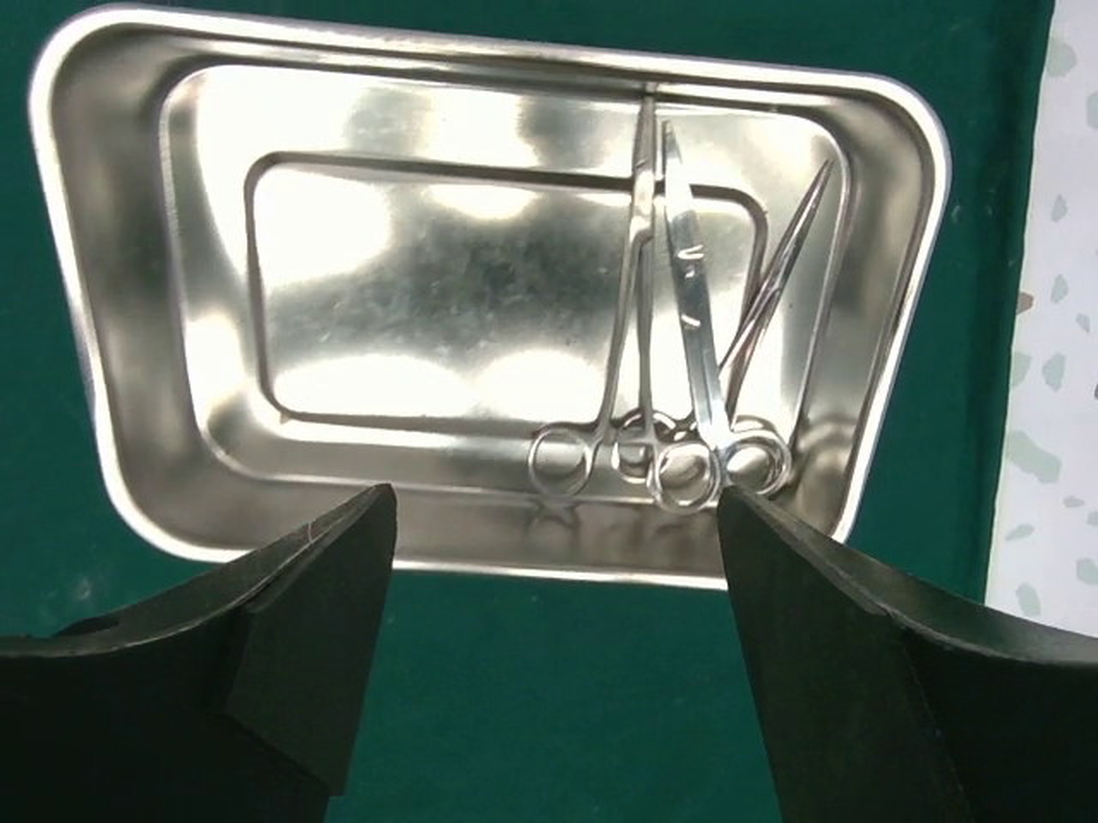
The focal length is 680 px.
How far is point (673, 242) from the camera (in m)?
0.225
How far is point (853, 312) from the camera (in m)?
0.221
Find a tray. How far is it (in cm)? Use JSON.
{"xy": [340, 239], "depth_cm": 22.5}
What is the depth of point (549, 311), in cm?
23.5
